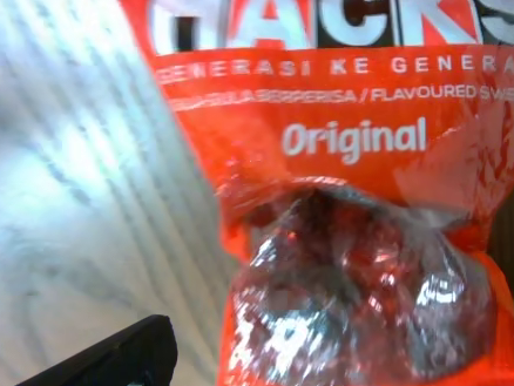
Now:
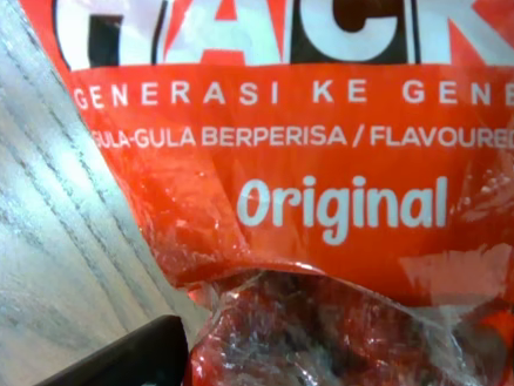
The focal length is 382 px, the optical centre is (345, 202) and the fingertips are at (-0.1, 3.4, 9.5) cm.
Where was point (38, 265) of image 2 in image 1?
[82, 219]
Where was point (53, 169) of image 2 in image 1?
[107, 133]
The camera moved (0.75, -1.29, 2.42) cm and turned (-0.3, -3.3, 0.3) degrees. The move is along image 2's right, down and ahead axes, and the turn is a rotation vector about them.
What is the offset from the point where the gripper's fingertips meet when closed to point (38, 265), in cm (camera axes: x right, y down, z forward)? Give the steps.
Same point in image 1: (82, 219)
Lens distortion: small
Corrected for the turn = (82, 219) rotated by (0.3, 3.3, -0.3) degrees = (113, 218)
Disparity in x = 113 - 38 = 75 px
Pixels from centre = 113 - 345 = -232 px
Depth = (focal length * move right - pixels from centre * move ahead) / disparity = (382 * 0.75 - (-232) * 2.42) / 75 = (286.5 - (-561.44)) / 75 = 847.94 / 75 = 11.3 cm
Right of the camera = (x - centre x) * depth / focal length = (38 - 345) * 11.3 / 382 = -9.1 cm
Down from the camera = (y - centre y) * depth / focal length = (265 - 202) * 11.3 / 382 = 1.9 cm
Offset = (right, down, depth) - fingertips = (-9.1, 1.9, 11.3) - (-0.1, 3.4, 9.5) = (-9.0, -1.5, 1.8) cm
Between the fingers? no
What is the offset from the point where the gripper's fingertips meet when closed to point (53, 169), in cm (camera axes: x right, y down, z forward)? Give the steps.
Same point in image 1: (107, 133)
Lens distortion: small
Corrected for the turn = (107, 133) rotated by (0.3, 3.3, -0.3) degrees = (136, 134)
Disparity in x = 136 - 53 = 83 px
Pixels from centre = 136 - 345 = -209 px
Depth = (focal length * move right - pixels from centre * move ahead) / disparity = (382 * 0.75 - (-209) * 2.42) / 83 = (286.5 - (-505.78)) / 83 = 792.28 / 83 = 9.5 cm
Right of the camera = (x - centre x) * depth / focal length = (53 - 345) * 9.5 / 382 = -7.3 cm
Down from the camera = (y - centre y) * depth / focal length = (169 - 202) * 9.5 / 382 = -0.8 cm
Offset = (right, down, depth) - fingertips = (-7.3, -0.8, 9.5) - (-0.1, 3.4, 9.5) = (-7.2, -4.2, 0.0) cm
Between the fingers? no
